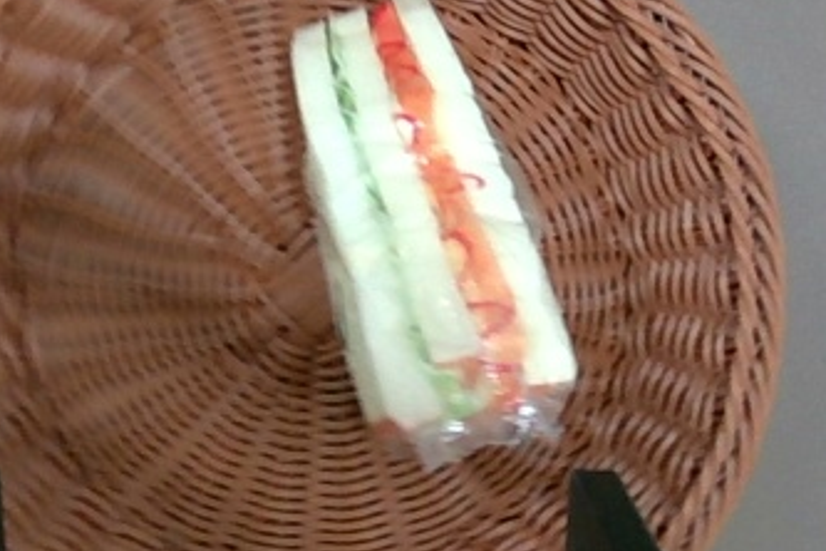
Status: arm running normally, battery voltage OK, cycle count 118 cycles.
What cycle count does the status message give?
The cycle count is 118 cycles.
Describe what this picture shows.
A sandwich in clear plastic wrap, with green and red-orange fillings, lies in a brown woven basket on a grey surface.
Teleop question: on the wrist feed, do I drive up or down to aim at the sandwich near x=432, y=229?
up
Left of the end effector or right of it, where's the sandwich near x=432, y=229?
right
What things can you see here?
I can see a wrapped sandwich, a round woven basket, a grey surface and a dark piece at the bottom edge.
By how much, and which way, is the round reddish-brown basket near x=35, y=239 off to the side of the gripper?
left by 10.1 cm
